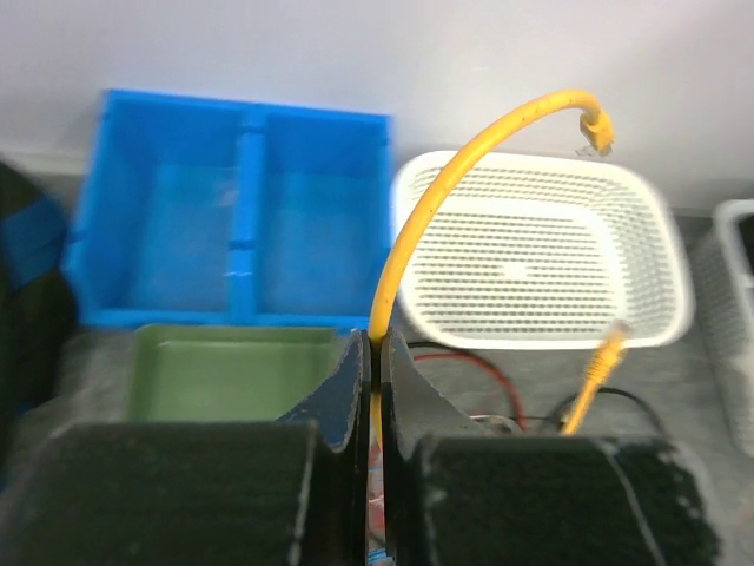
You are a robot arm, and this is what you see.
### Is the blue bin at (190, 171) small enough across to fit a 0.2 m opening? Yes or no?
no

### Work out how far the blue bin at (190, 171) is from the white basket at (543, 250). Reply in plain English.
Measured in 3D, the distance from the blue bin at (190, 171) to the white basket at (543, 250) is 0.479 m.

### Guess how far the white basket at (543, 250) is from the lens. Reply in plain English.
Relative to the camera, the white basket at (543, 250) sits at a depth of 0.641 m.

